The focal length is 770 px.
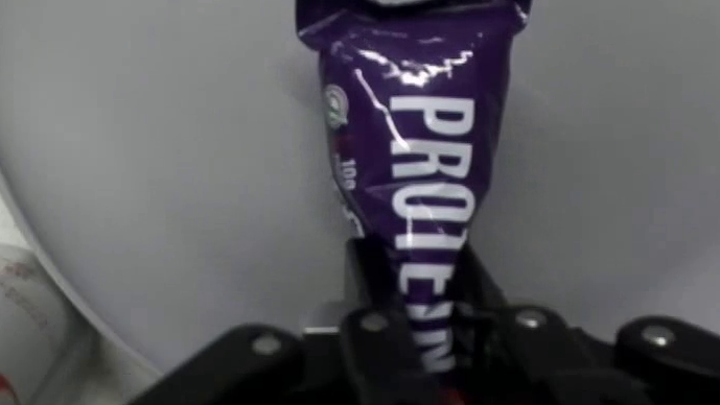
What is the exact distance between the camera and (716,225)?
225 mm

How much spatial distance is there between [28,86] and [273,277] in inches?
3.44

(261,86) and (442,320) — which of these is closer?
(442,320)

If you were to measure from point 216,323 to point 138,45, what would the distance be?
8.3cm

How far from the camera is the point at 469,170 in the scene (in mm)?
155

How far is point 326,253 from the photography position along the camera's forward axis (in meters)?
0.22

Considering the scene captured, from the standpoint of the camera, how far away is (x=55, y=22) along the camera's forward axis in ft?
0.66

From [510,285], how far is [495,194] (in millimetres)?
27

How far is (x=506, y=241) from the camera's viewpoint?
22.4cm

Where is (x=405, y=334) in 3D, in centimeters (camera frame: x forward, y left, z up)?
(12.6, -0.7, -2.2)

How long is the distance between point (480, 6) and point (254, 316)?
0.372 feet

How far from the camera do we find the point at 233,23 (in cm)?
20.7

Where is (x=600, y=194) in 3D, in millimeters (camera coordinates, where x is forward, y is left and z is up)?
(223, -66, 2)

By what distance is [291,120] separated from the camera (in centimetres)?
21.4

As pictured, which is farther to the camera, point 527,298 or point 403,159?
point 527,298

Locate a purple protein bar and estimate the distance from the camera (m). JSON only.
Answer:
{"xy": [427, 134], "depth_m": 0.153}

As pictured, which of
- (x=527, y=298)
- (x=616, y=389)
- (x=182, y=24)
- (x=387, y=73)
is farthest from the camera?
(x=527, y=298)

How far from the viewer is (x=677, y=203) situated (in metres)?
0.22
